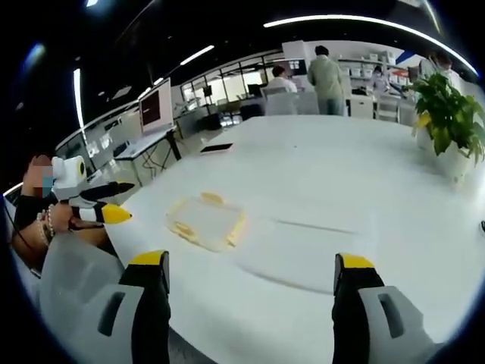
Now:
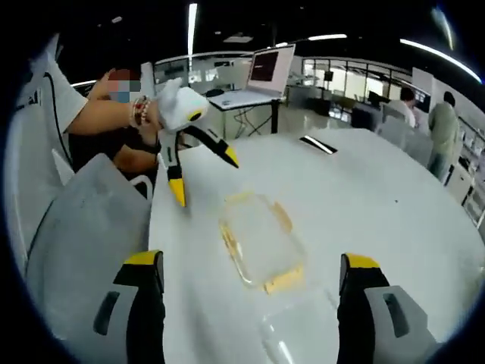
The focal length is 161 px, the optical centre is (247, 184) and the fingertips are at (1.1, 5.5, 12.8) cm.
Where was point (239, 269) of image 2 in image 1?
[204, 247]
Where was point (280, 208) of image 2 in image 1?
[207, 193]
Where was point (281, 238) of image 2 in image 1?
[220, 211]
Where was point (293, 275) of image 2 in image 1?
[242, 223]
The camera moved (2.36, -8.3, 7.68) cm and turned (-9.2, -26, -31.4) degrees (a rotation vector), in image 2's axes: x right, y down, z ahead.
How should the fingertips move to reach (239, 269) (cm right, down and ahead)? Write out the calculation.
In image 1: (204, 247)
Lens distortion: too large to triangulate
Depth ≈ 21.3 cm
Right of the camera ≈ -1.3 cm
Down from the camera ≈ 12.5 cm
Offset = (right, down, depth) - fingertips = (-1.3, 12.5, 21.3) - (1.1, 5.5, 12.8) = (-2.4, 7.0, 8.5) cm
Would closing now pinch that exact spot? no
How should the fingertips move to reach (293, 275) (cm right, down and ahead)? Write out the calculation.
In image 1: (242, 223)
Lens distortion: too large to triangulate
Depth ≈ 20.2 cm
Right of the camera ≈ 6.7 cm
Down from the camera ≈ 13.4 cm
Offset = (right, down, depth) - fingertips = (6.7, 13.4, 20.2) - (1.1, 5.5, 12.8) = (5.6, 7.9, 7.4) cm
Would closing now pinch that exact spot? no
